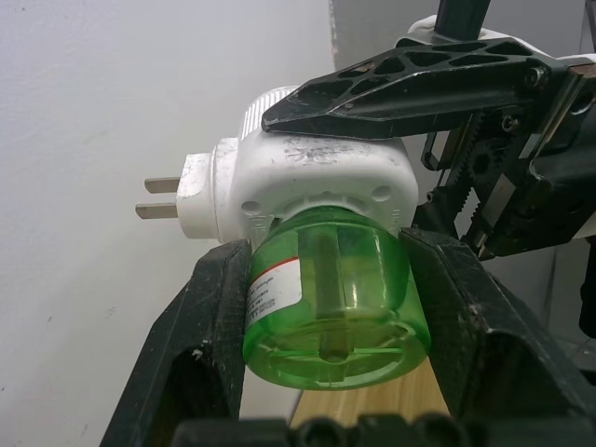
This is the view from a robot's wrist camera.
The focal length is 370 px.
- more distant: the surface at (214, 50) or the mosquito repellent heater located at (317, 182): The surface at (214, 50).
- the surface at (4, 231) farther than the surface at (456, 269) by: 107 millimeters.
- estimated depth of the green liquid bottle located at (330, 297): 72 millimeters.
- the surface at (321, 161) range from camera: 91 millimeters.
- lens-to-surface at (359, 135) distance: 97 millimeters.
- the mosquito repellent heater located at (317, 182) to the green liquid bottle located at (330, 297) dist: 32 millimeters.
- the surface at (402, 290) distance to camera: 76 millimeters.
